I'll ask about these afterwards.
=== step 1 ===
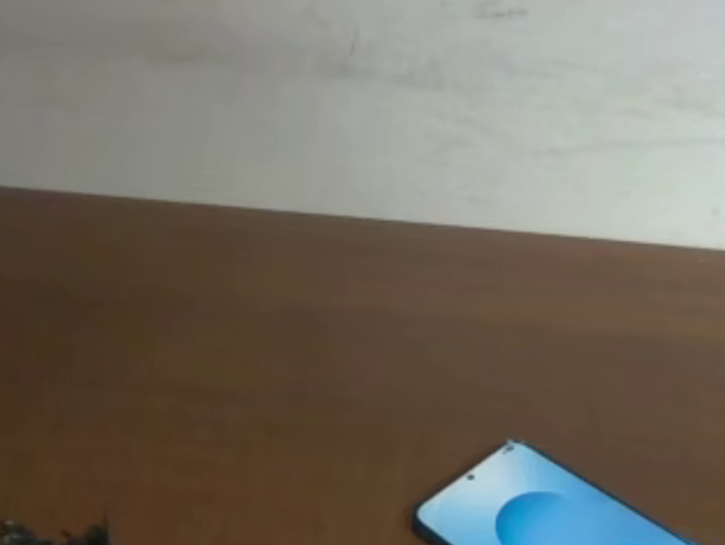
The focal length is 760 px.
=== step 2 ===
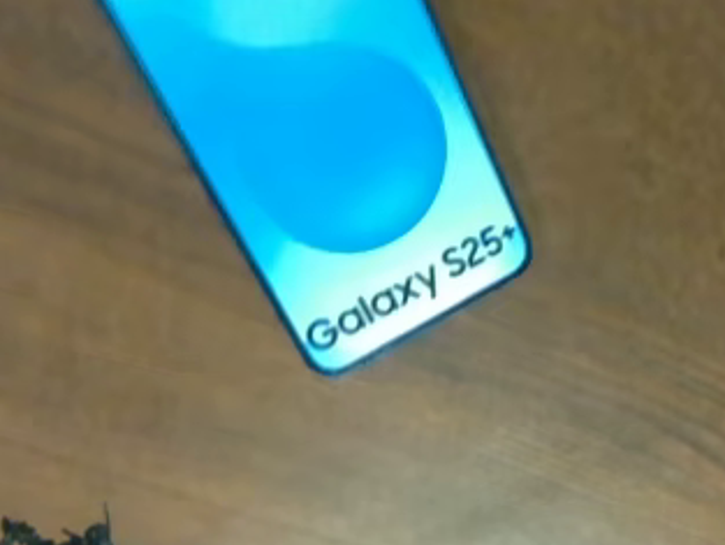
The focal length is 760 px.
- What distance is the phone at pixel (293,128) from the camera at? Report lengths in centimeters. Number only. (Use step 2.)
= 20.6
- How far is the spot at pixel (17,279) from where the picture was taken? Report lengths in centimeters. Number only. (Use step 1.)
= 56.1
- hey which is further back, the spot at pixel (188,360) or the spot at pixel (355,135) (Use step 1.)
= spot at pixel (355,135)
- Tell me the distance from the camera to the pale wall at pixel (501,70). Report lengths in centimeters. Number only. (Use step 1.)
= 57.0
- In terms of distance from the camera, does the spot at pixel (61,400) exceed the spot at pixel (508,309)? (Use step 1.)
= No.
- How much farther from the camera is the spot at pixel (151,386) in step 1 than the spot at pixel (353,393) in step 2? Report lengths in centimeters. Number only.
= 21.0
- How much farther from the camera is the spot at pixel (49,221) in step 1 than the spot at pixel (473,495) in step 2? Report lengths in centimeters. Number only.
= 41.2
